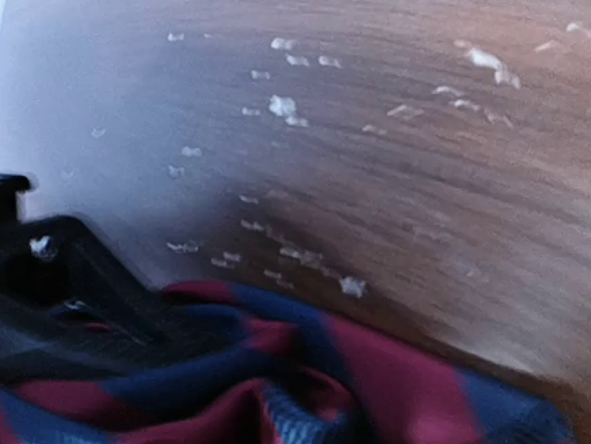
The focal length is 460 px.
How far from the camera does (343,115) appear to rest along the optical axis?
9.1cm

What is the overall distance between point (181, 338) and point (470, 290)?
5.8 centimetres

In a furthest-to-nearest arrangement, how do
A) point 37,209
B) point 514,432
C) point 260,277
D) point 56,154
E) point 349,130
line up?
point 37,209
point 56,154
point 260,277
point 349,130
point 514,432

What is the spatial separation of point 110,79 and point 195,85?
0.235ft

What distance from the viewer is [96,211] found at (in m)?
0.192

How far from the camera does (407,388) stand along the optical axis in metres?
0.076

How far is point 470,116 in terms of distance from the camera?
0.236 feet

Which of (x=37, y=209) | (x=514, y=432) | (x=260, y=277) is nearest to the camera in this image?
(x=514, y=432)

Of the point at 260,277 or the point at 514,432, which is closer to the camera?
the point at 514,432

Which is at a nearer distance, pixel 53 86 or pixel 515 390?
pixel 515 390

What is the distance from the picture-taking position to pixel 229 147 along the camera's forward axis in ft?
0.390

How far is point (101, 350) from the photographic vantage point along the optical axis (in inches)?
3.15

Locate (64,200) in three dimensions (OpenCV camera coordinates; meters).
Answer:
(-0.125, -0.013, 0.229)

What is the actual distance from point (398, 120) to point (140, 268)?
4.44 inches

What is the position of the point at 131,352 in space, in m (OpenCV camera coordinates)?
(-0.032, 0.025, 0.082)

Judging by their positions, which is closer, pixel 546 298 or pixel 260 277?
pixel 546 298

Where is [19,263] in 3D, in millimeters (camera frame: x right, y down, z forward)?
(-69, 10, 101)

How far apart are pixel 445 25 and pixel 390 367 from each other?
62mm

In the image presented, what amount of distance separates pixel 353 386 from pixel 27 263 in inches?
3.32

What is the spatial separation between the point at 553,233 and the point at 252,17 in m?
0.089

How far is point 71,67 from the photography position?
223mm

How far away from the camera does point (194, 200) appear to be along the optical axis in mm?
132

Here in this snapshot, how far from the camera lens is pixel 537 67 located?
0.207 ft
